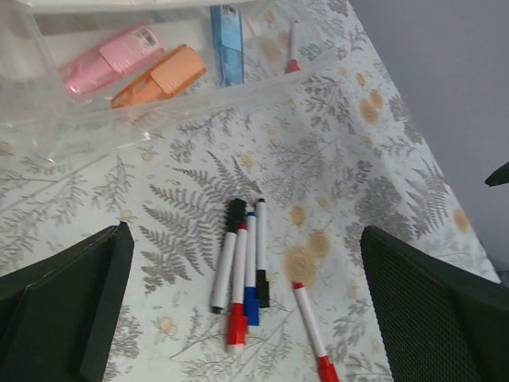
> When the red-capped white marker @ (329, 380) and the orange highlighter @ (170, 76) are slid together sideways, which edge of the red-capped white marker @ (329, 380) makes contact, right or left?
left
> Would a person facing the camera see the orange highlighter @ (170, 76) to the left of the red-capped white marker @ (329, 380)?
no
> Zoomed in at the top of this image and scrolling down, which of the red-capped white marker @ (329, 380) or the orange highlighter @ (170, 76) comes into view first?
the orange highlighter
